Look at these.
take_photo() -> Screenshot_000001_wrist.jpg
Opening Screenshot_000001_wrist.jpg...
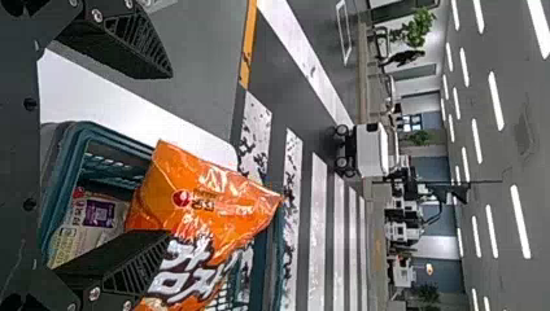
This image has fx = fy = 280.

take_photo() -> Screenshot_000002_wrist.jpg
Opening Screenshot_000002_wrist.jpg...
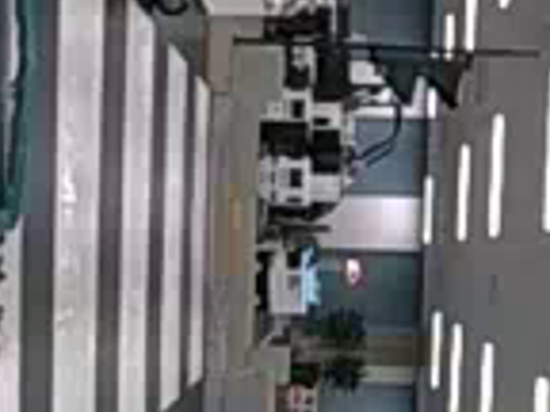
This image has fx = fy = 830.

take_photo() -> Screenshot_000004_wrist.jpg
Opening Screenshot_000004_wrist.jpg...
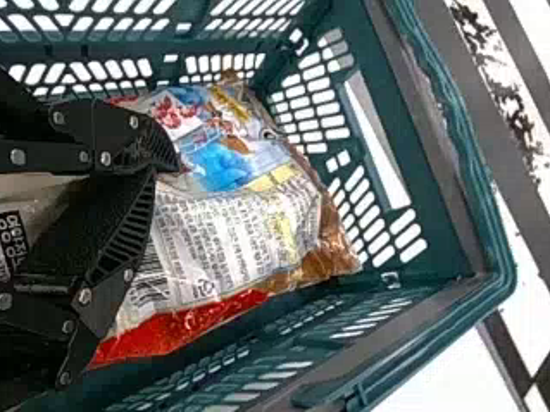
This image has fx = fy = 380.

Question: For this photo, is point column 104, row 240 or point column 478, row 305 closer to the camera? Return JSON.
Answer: {"answer": "point column 104, row 240"}

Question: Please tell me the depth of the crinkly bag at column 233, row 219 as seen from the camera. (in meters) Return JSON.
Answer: {"answer_m": 0.24}

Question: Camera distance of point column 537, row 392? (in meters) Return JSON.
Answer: {"answer_m": 1.55}

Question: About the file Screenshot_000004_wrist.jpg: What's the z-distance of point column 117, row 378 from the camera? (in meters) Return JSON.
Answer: {"answer_m": 0.25}

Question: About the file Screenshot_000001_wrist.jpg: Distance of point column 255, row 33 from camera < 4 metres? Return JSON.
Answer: {"answer": true}

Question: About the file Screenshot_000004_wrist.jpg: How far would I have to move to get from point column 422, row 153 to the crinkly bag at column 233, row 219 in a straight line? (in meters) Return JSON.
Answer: {"answer_m": 0.12}

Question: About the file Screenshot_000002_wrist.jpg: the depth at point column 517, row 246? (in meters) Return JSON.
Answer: {"answer_m": 7.48}

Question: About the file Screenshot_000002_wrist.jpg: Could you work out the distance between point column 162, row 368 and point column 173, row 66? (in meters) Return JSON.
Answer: {"answer_m": 1.86}

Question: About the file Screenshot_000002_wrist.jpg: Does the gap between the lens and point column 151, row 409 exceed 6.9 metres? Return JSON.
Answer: {"answer": false}

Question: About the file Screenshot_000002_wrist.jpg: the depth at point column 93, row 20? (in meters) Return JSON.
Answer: {"answer_m": 3.61}

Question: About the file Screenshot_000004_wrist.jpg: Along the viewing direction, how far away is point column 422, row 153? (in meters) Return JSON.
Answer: {"answer_m": 0.22}

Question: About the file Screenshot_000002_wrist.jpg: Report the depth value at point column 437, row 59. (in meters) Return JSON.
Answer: {"answer_m": 6.44}

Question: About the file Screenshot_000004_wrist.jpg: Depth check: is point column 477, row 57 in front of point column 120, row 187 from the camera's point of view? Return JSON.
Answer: {"answer": false}

